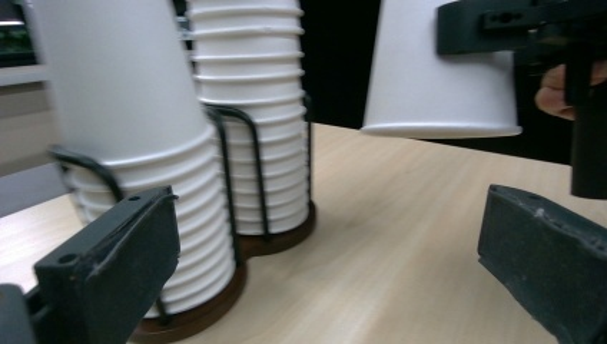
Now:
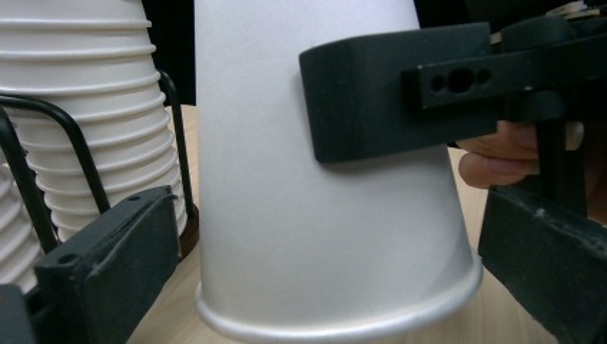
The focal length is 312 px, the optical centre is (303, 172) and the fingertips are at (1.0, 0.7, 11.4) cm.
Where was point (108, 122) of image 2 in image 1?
[271, 125]
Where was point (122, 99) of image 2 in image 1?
[281, 109]
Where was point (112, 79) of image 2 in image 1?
[277, 94]
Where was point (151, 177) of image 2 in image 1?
[292, 169]
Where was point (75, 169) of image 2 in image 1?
[250, 159]
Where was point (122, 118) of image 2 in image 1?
[279, 122]
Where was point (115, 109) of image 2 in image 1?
[276, 116]
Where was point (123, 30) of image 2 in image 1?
[287, 60]
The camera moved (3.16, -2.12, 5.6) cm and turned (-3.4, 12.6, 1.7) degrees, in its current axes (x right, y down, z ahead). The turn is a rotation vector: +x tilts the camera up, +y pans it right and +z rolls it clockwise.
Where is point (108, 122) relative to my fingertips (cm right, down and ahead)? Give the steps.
In image 1: (271, 125)
Lens distortion: small
With the camera's turn undone = (271, 125) rotated by (3.4, -12.6, -1.7) degrees = (196, 105)
Shift in x = 196 - 108 = 88 px
Pixels from centre = 196 - 303 = -107 px
Depth = (focal length * move right - pixels from centre * move ahead) / shift = (312 * 3.16 - (-107) * 5.6) / 88 = (985.92 - (-599.2)) / 88 = 1585.12 / 88 = 18.0 cm
Right of the camera: about -11.4 cm
Down from the camera: about -2.9 cm
Offset = (right, down, depth) - fingertips = (-11.4, -2.9, 18.0) - (1.0, 0.7, 11.4) = (-12.4, -3.6, 6.6) cm
Between the fingers? no
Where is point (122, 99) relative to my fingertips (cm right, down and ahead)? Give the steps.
In image 1: (281, 109)
Lens distortion: small
With the camera's turn undone = (281, 109) rotated by (3.4, -12.6, -1.7) degrees = (207, 88)
Shift in x = 207 - 122 = 85 px
Pixels from centre = 207 - 303 = -96 px
Depth = (focal length * move right - pixels from centre * move ahead) / shift = (312 * 3.16 - (-96) * 5.6) / 85 = (985.92 - (-537.6)) / 85 = 1523.52 / 85 = 17.9 cm
Right of the camera = (x - centre x) * depth / focal length = (122 - 303) * 17.9 / 312 = -10.4 cm
Down from the camera = (y - centre y) * depth / focal length = (99 - 172) * 17.9 / 312 = -4.2 cm
Offset = (right, down, depth) - fingertips = (-10.4, -4.2, 17.9) - (1.0, 0.7, 11.4) = (-11.4, -4.9, 6.5) cm
Between the fingers? no
